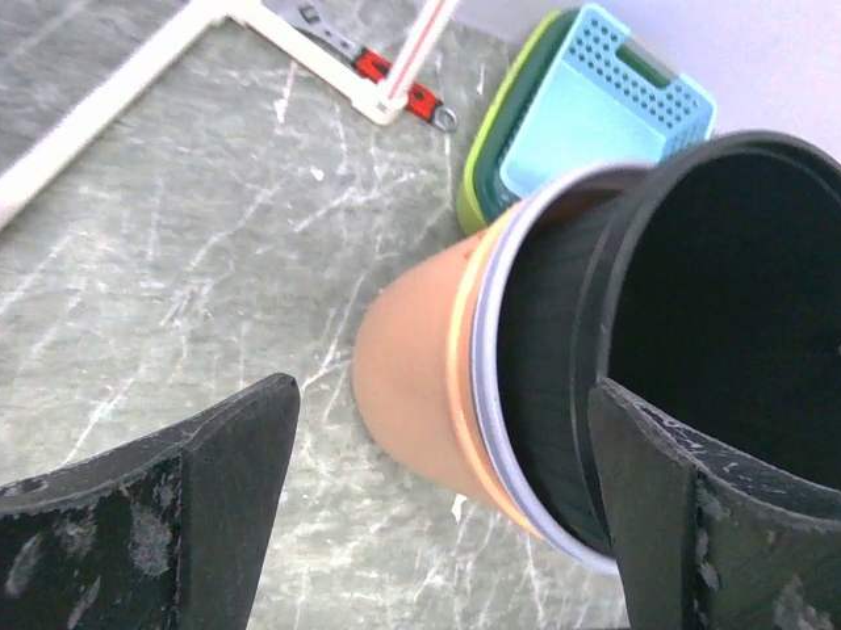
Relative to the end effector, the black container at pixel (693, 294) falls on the right.
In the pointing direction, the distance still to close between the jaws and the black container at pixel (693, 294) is 7.2 inches.
